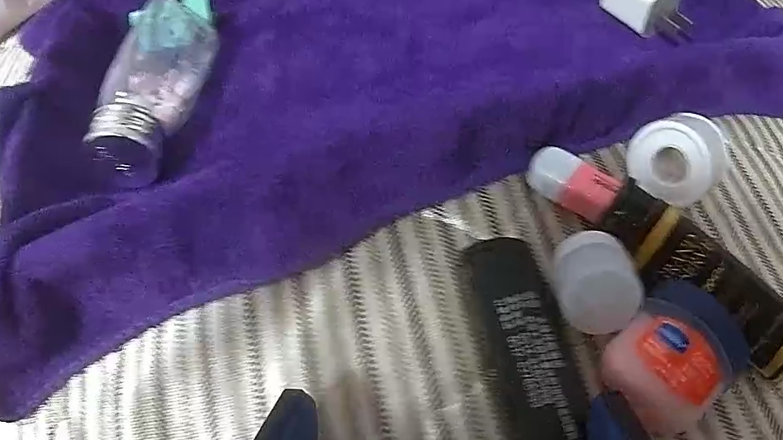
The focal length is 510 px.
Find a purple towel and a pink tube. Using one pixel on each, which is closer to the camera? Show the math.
Purple towel: at (377, 68), depth ~ 19.2 cm
Pink tube: at (579, 183), depth ~ 15.7 cm
Comparison: 15.7 < 19.2
Closer to the camera: pink tube
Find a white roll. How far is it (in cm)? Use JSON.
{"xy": [678, 146], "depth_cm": 14.2}
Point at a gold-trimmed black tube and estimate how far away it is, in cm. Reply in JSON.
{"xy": [715, 282], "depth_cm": 13.3}
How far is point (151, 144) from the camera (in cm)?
15.0
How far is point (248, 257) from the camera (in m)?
0.14
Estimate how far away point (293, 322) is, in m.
0.14
